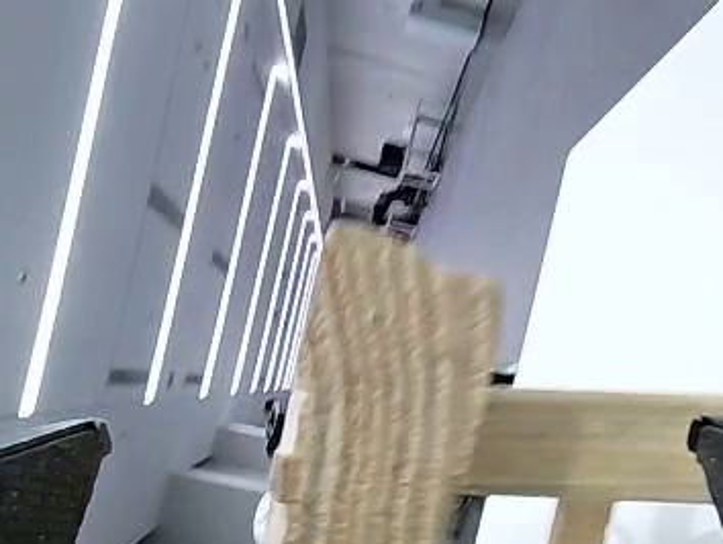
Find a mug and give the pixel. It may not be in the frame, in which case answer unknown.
unknown

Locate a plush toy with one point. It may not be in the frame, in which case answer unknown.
unknown

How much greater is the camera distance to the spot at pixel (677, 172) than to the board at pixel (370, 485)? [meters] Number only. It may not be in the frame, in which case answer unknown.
0.405

